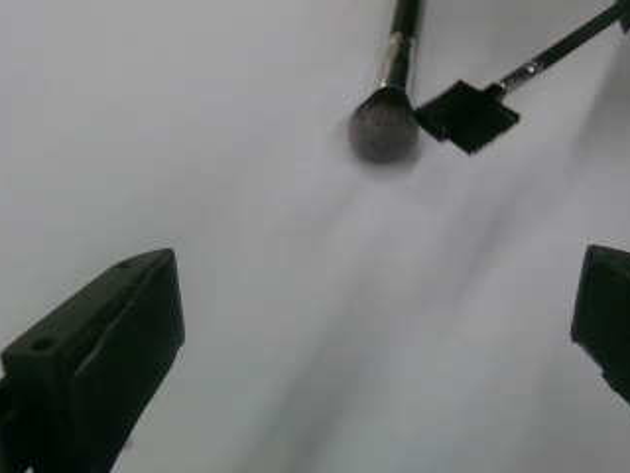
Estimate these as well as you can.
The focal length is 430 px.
The distance of point (x=16, y=117) from the fluffy powder brush @ (x=384, y=125) is about 20.3 cm.
The distance of point (x=556, y=444) from point (x=264, y=107) is about 20.7 cm.
The distance of point (x=189, y=48) from point (x=156, y=267) is about 22.7 cm.
The distance of point (x=355, y=343) from point (x=481, y=308) is about 5.5 cm.
Measured from the camera, point (x=556, y=444) is 14.8 cm away.
The fluffy powder brush @ (x=384, y=125) appears at a camera distance of 19.9 cm.
Between point (x=156, y=267) and point (x=189, y=48), the nearer to the camera turns out to be point (x=156, y=267).
Of point (x=264, y=107) and point (x=481, y=308), the more remote from the camera is point (x=264, y=107).
